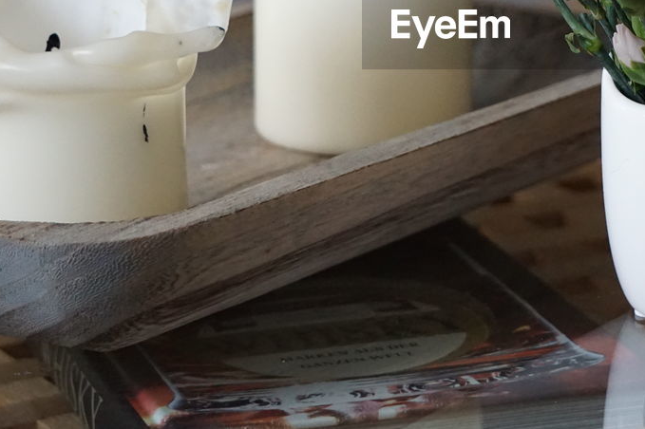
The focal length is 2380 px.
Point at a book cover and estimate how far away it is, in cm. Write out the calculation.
Pixel: (360, 349)
Endpoints: (58, 382), (597, 334)
Size in pixels = √((597 - 58)² + (382 - 334)²) = 541 px
Real size ≈ 18.6 cm
Depth = focal length × real size / size in pixels = 2380 × 18.6 / 541 = 81.8 cm
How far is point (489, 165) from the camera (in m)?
0.873
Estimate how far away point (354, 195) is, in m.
0.824
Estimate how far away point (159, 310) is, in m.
0.785
